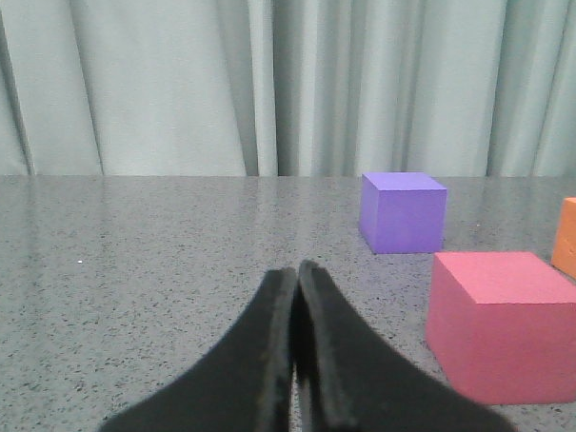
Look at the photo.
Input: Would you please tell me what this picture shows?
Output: The picture shows purple, pink-red and orange blocks towards the right of a speckled grey surface, with a pale curtain behind and a dark, blurry gripper part in the foreground.
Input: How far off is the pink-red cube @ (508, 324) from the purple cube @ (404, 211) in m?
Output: About 0.186 m
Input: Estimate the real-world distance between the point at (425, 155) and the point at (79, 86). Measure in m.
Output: About 0.491 m
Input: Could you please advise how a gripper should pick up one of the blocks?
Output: Please line the jaws up with two opposite flat sides of the block, then close them gently and lift straight up.
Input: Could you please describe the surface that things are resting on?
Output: It is a flat, grey, speckled surface.
